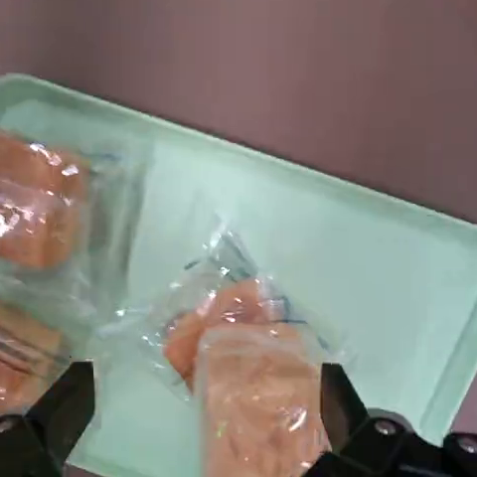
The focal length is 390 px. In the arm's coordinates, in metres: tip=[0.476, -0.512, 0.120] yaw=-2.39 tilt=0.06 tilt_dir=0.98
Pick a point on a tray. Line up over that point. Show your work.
Tray: at (417, 282)
Where the gripper would land: (226, 309)
Error right in the picture ~ 0.128 m
Error up in the picture ~ 0.009 m
Picture right, in the arm's axes = (cos(yaw), sin(yaw)) = (cos(-2.39), sin(-2.39)) = (-0.731, -0.683)
Picture up, in the arm's axes = (-sin(yaw), cos(yaw)) = (0.683, -0.731)
Move = error right * picture right + error up * picture up = 0.128 * (-0.731, -0.683) + 0.009 * (0.683, -0.731) = (-0.087, -0.094) m
New position = tip + move = (0.476, -0.512) + (-0.087, -0.094) = (0.389, -0.606) m
Length of the move = sqrt((-0.087)**2 + (-0.094)**2) = 0.128 m
Lined up before the move (within 0.02 m)? 0.128 >= 0.02, so no
